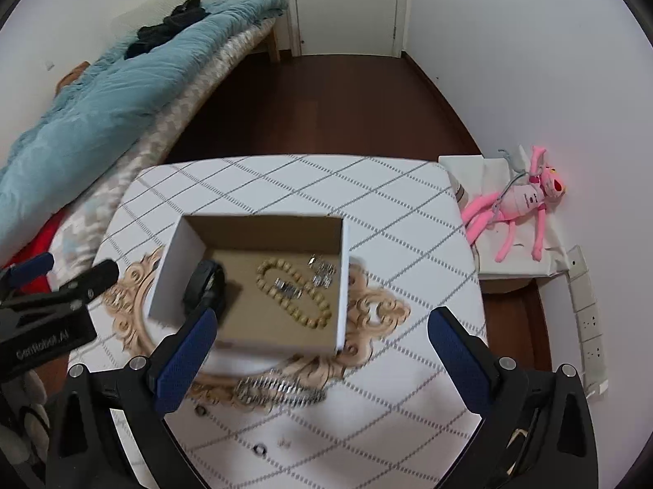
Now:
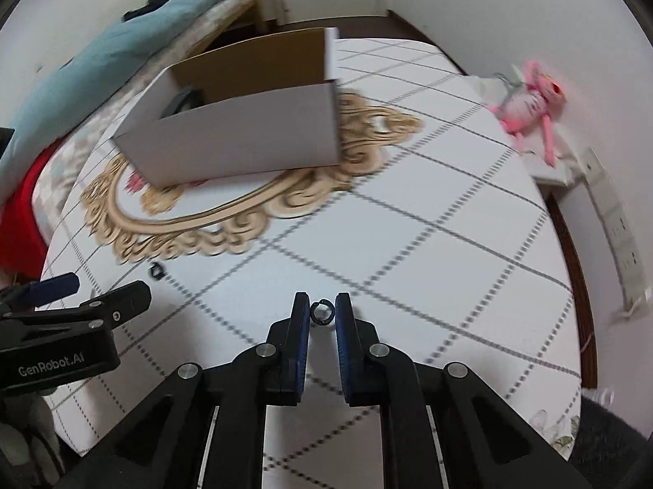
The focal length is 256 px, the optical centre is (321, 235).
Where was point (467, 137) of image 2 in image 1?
hidden
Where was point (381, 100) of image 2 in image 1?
[381, 278]
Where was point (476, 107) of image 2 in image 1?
[464, 282]
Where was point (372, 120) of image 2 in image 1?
[368, 308]
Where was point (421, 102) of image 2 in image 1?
[414, 279]
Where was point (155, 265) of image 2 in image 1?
[199, 406]
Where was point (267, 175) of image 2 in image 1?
[282, 353]
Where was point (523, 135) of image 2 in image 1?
[516, 224]
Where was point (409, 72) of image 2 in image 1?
[412, 231]
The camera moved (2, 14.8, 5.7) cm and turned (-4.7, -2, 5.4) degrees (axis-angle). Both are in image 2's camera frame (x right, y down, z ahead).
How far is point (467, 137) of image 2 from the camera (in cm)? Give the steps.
Match in image 1: hidden, so can't triangulate
Depth: about 18.5 cm
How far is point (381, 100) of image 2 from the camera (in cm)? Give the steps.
Match in image 1: (381, 278)
Lens distortion: too large to triangulate
Depth: about 21.6 cm
